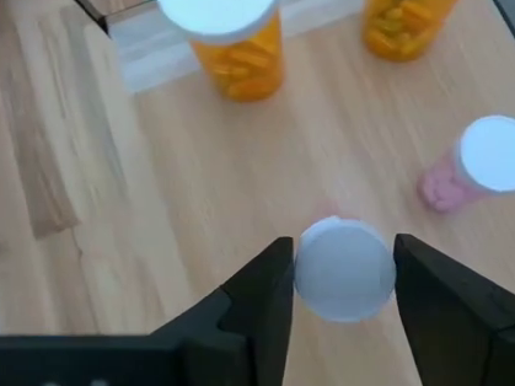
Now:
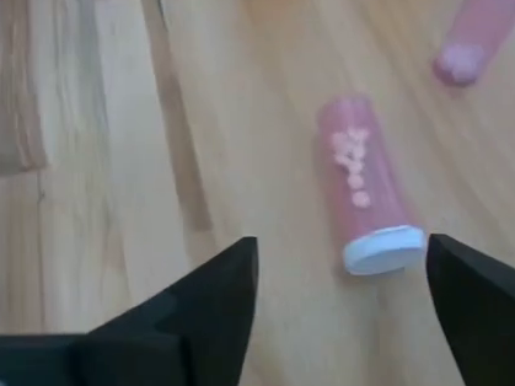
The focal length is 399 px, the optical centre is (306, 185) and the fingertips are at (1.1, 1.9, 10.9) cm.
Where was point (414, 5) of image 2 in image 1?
[400, 99]
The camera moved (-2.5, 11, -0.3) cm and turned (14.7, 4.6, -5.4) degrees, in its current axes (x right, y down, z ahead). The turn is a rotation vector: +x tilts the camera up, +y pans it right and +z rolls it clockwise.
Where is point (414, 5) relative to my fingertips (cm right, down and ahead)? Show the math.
Same point in image 1: (400, 99)
Lens distortion: small
Without the rotation = (400, 99) rotated by (-14.7, -4.6, 5.4) degrees = (368, 210)
Parallax in y = 210 − 5 = 205 px
Pixels from centre = 210 − 185 = 25 px
Depth = (focal length × move down − pixels from centre × move ahead) / parallax = (399 × 11 − 25 × (-0.3)) / 205 = (4389 − (-7.5)) / 205 = 4396.5 / 205 = 21.4 cm
Right of the camera = (x − centre x) × depth / focal length = (414 − 306) × 21.4 / 399 = 5.8 cm
Down from the camera = (y − centre y) × depth / focal length = (5 − 185) × 21.4 / 399 = -9.7 cm
Offset = (right, down, depth) − fingertips = (5.8, -9.7, 21.4) − (1.1, 1.9, 10.9) = (4.7, -11.6, 10.5) cm
Between the fingers? no
